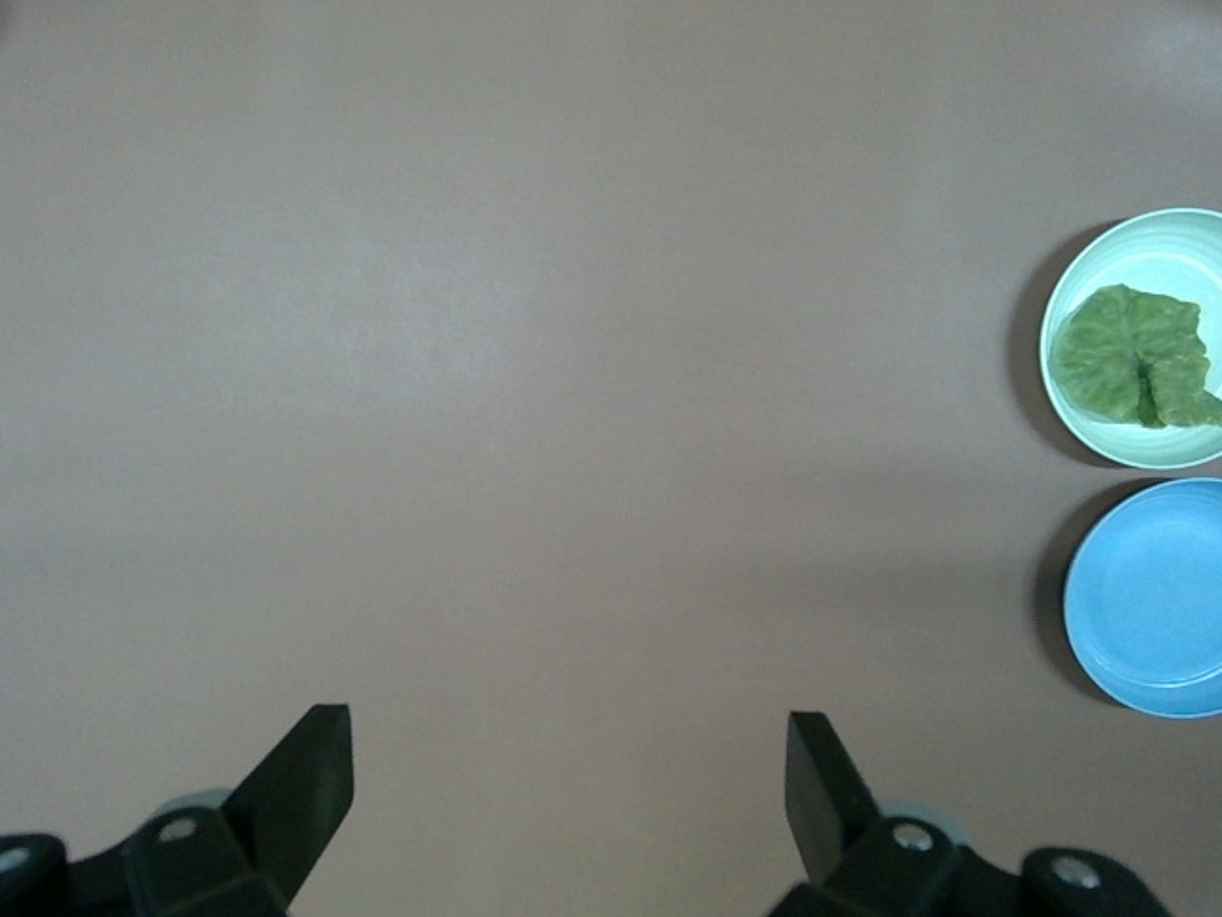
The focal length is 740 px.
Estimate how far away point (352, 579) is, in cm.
64.4
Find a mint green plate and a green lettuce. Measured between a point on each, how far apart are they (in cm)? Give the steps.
Mint green plate: pixel (1165, 249), depth ~ 58.3 cm
Green lettuce: pixel (1131, 362), depth ~ 58.6 cm
Gap across the image ~ 9.3 cm
Depth gap = 58.6 - 58.3 = 0.3 cm
Total distance = sqrt(gap across the image**2 + depth gap**2) = sqrt(9.3**2 + 0.3**2) = 9.3 cm
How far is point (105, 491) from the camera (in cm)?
64.2
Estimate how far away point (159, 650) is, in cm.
65.8
